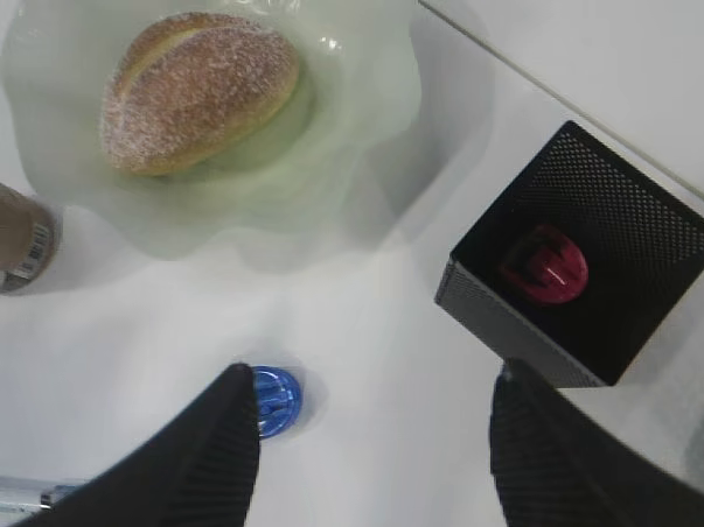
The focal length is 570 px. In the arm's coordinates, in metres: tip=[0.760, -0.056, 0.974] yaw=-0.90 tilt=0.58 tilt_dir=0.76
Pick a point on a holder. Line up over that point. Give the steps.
Holder: pixel (640, 222)
Going straight down, the gripper lands at: (384, 357)
Error right in the picture: about 0.104 m
Error up in the picture: about 0.055 m
Picture right, in the arm's axes = (cos(yaw), sin(yaw)) = (cos(-0.90), sin(-0.90)) = (0.622, -0.783)
Picture up, in the arm's axes = (-sin(yaw), cos(yaw)) = (0.783, 0.622)
Move = error right * picture right + error up * picture up = 0.104 * (0.622, -0.783) + 0.055 * (0.783, 0.622) = (0.108, -0.047) m
Goal = tip + move = (0.760, -0.056) + (0.108, -0.047) = (0.868, -0.103) m
Distance to move = sqrt(0.108^2 + (-0.047)^2) = 0.118 m
Already lined up (within 0.02 m)? 0.118 >= 0.02, so no
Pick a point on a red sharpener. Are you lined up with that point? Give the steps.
Red sharpener: pixel (545, 262)
Going straight down, the gripper lands at: (384, 357)
Error right in the picture: about 0.083 m
Error up in the picture: about 0.048 m
Picture right, in the arm's axes = (cos(yaw), sin(yaw)) = (cos(-0.90), sin(-0.90)) = (0.622, -0.783)
Picture up, in the arm's axes = (-sin(yaw), cos(yaw)) = (0.783, 0.622)
Move = error right * picture right + error up * picture up = 0.083 * (0.622, -0.783) + 0.048 * (0.783, 0.622) = (0.089, -0.035) m
Goal = tip + move = (0.760, -0.056) + (0.089, -0.035) = (0.849, -0.091) m
Distance to move = sqrt(0.089^2 + (-0.035)^2) = 0.096 m
Lined up (within 0.02 m)? 0.096 >= 0.02, so no
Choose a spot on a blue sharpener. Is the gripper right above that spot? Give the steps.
Blue sharpener: pixel (277, 400)
Going straight down, the gripper lands at: (384, 357)
Error right in the picture: about -0.055 m
Error up in the picture: about -0.021 m
Picture right, in the arm's axes = (cos(yaw), sin(yaw)) = (cos(-0.90), sin(-0.90)) = (0.622, -0.783)
Picture up, in the arm's axes = (-sin(yaw), cos(yaw)) = (0.783, 0.622)
Move = error right * picture right + error up * picture up = -0.055 * (0.622, -0.783) + (-0.021) * (0.783, 0.622) = (-0.051, 0.030) m
Goal = tip + move = (0.760, -0.056) + (-0.051, 0.030) = (0.709, -0.026) m
Distance to move = sqrt((-0.051)^2 + 0.030^2) = 0.059 m
Lined up (within 0.02 m)? 0.059 >= 0.02, so no
